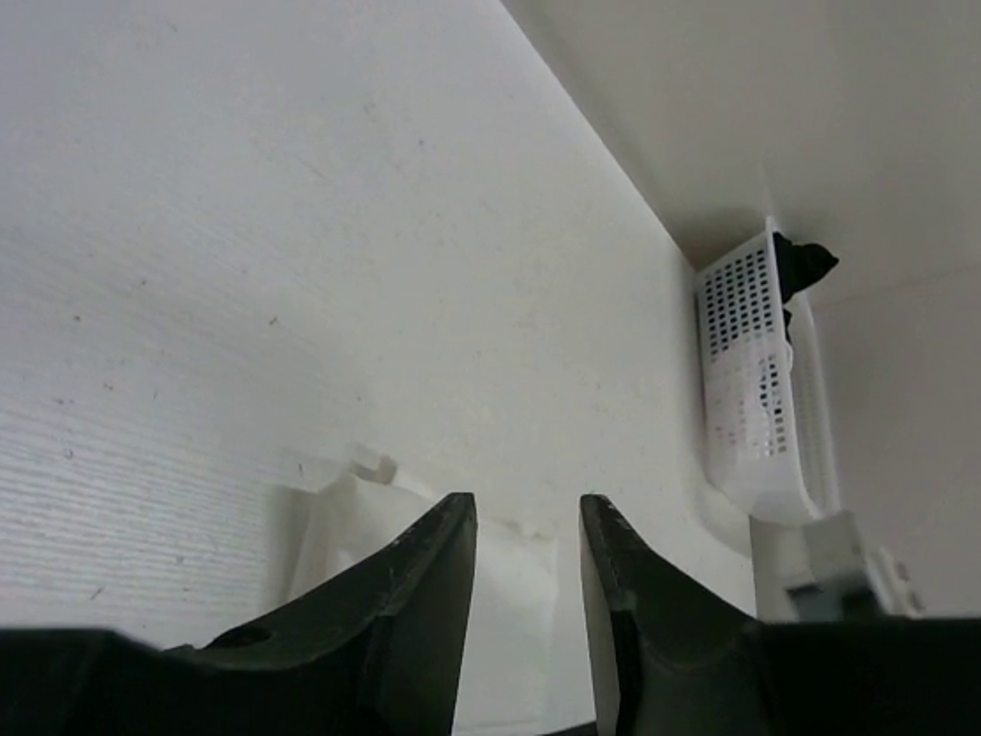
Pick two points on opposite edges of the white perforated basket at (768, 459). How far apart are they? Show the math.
Actual size ≈ 32.0 cm
Edge pixels: (742, 244), (777, 519)
Size in pixels = √((777 − 742)² + (519 − 244)²) = 277 px
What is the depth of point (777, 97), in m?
0.647
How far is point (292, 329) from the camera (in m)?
0.300
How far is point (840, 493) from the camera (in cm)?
89.7
